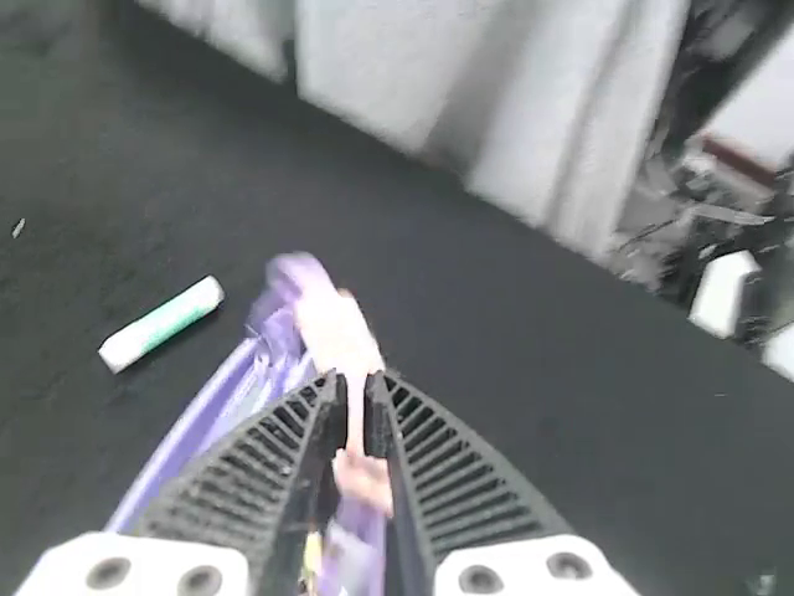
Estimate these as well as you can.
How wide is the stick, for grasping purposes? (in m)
0.024
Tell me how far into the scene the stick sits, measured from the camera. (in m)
0.407
